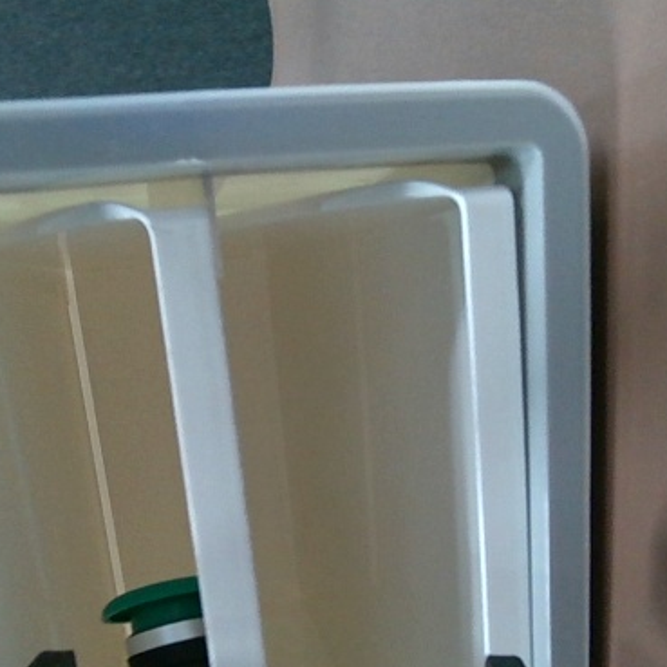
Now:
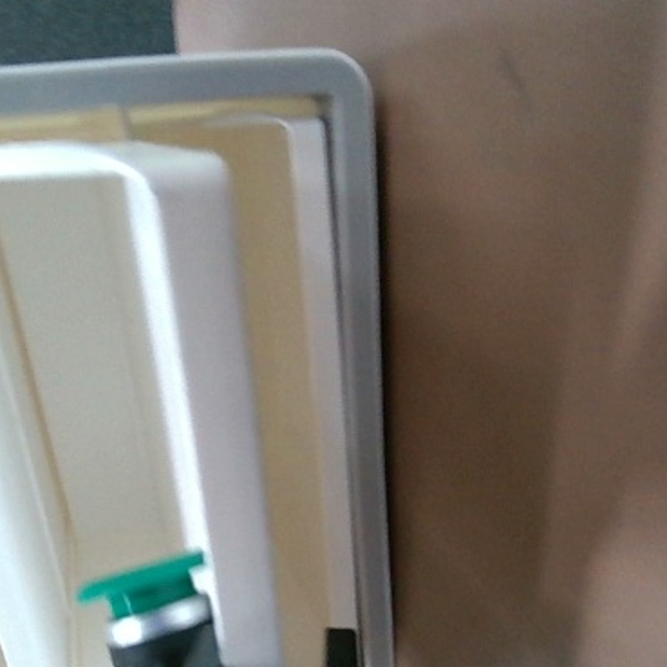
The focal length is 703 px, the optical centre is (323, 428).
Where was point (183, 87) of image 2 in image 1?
[303, 138]
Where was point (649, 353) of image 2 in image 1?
out of view
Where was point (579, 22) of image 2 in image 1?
out of view
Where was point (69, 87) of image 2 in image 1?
[123, 137]
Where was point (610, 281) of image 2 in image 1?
out of view
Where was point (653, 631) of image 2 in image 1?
out of view
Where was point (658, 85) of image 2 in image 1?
out of view
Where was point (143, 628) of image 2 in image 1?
moved
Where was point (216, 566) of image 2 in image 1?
moved
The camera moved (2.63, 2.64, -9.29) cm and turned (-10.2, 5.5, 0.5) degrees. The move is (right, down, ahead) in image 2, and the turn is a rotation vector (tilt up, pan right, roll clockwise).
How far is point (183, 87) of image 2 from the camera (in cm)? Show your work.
Match in image 1: (303, 138)
Lens distortion: small
With the camera's turn undone = (303, 138) rotated by (10.2, -5.5, -0.5) degrees = (226, -25)
Disparity in y = -25 − 87 = -112 px
Pixels from centre = -25 − 428 = -453 px
Depth = (focal length × move down − pixels from centre × move ahead) ÷ disparity = (703 × 2.64 − (-453) × (-9.29)) ÷ (-112) = (1855.92 − 4208.37) ÷ (-112) = -2352.45 ÷ (-112) = 21.0 cm
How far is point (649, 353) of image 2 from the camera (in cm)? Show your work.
Match in image 1: out of view, so can't triangulate
Depth by eye ≈ 13.9 cm
